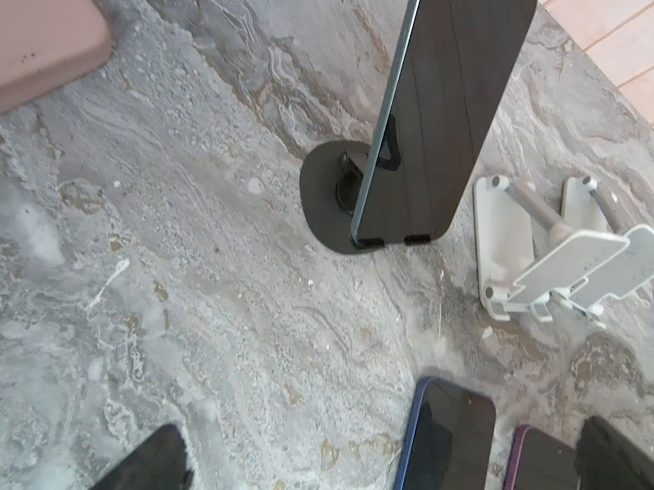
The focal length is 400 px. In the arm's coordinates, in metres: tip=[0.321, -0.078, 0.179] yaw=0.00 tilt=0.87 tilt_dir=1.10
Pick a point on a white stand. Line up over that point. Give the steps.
White stand: pixel (520, 279)
Spot straight below the gripper: (238, 384)
Offset right in the picture ≈ 0.191 m
Offset up in the picture ≈ 0.064 m
Picture right, in the arm's axes = (cos(yaw), sin(yaw)) = (cos(0.00), sin(0.00)) = (1.000, 0.000)
Picture up, in the arm's axes = (-sin(yaw), cos(yaw)) = (0.000, 1.000)
Move = offset right * picture right + offset up * picture up = 0.191 * (1.000, 0.000) + 0.064 * (0.000, 1.000) = (0.191, 0.064) m
Goal = tip + move = (0.321, -0.078) + (0.191, 0.064) = (0.512, -0.014) m
Distance to move = sqrt(0.191^2 + 0.064^2) = 0.201 m
Lined up already (within 0.02 m)? 0.201 >= 0.02, so no
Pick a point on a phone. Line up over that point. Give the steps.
Phone: pixel (472, 5)
Spot straight below the gripper: (238, 384)
Offset right in the picture ≈ 0.061 m
Offset up in the picture ≈ 0.161 m
Picture right, in the arm's axes = (cos(yaw), sin(yaw)) = (cos(0.00), sin(0.00)) = (1.000, 0.000)
Picture up, in the arm's axes = (-sin(yaw), cos(yaw)) = (0.000, 1.000)
Move = offset right * picture right + offset up * picture up = 0.061 * (1.000, 0.000) + 0.161 * (0.000, 1.000) = (0.061, 0.161) m
Goal = tip + move = (0.321, -0.078) + (0.061, 0.161) = (0.382, 0.083) m
Distance to move = sqrt(0.061^2 + 0.161^2) = 0.172 m
Lined up already (within 0.02 m)? 0.172 >= 0.02, so no
